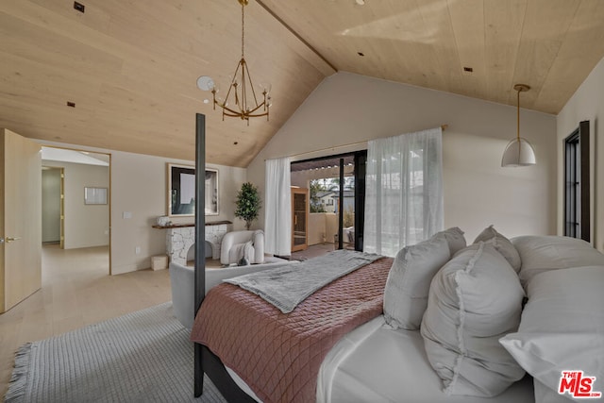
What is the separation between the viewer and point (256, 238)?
16.8 feet

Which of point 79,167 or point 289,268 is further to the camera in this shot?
point 79,167

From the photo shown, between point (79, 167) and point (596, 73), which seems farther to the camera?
point (79, 167)

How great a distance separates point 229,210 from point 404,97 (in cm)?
438

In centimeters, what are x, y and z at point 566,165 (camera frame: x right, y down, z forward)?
(246, -33, 243)

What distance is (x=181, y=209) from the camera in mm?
5418

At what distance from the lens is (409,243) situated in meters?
3.45

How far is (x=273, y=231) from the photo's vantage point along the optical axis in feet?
18.0

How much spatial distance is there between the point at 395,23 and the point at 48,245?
31.9 feet

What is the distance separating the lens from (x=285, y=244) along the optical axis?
5.32 meters

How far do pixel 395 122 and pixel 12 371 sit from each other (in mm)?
4647

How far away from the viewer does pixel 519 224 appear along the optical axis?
290 cm

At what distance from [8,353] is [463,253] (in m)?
3.53

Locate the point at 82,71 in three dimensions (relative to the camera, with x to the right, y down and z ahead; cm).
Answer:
(-254, -151, 303)

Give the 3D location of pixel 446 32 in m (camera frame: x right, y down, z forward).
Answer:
(1.08, -1.26, 1.95)

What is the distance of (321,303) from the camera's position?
4.93ft

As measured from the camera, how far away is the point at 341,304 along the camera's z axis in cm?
149

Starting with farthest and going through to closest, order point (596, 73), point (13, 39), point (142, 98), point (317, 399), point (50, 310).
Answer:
point (142, 98) > point (50, 310) > point (13, 39) > point (596, 73) > point (317, 399)

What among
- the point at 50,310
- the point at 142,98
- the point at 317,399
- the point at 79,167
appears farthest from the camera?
the point at 79,167

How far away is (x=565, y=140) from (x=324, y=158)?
3200 millimetres

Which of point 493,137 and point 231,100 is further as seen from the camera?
point 231,100

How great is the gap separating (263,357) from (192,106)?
3887 millimetres

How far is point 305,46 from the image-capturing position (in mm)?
3650
